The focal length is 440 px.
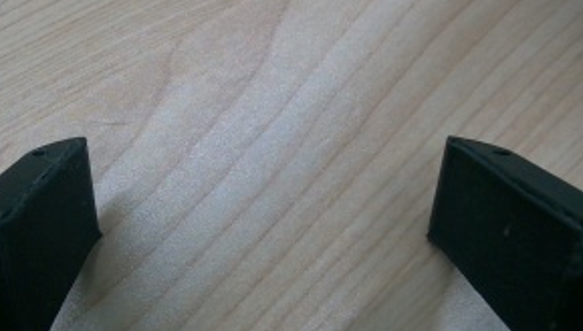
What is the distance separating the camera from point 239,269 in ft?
0.397

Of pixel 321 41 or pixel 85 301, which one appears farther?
pixel 321 41

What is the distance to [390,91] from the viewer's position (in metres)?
0.143

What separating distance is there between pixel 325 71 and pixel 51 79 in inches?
3.42

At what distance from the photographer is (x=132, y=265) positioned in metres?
0.118

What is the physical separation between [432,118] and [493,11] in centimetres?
4.5

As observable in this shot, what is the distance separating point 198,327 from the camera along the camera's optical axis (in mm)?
115

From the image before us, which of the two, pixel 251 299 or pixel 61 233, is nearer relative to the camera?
pixel 61 233

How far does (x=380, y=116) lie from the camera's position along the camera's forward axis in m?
0.141

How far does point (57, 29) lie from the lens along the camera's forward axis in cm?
13.5

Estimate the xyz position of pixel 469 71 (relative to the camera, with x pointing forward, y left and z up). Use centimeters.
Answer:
(14.8, -5.6, 3.0)

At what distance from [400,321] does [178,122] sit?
0.283 ft

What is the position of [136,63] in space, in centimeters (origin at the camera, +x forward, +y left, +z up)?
(13.5, 4.9, 3.2)

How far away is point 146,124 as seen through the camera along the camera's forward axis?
0.431 feet

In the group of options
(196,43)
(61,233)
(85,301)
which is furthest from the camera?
(196,43)

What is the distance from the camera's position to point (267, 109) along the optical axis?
13.8 centimetres

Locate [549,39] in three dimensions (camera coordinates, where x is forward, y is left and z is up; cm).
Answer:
(15.6, -8.4, 4.1)

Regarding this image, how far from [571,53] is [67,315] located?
17.7cm

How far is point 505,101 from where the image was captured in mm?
148

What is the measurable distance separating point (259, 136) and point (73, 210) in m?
0.062

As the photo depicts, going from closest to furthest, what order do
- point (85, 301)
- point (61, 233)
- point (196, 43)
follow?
point (61, 233) < point (85, 301) < point (196, 43)

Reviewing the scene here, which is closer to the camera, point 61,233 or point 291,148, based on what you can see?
point 61,233

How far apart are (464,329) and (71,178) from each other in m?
0.109
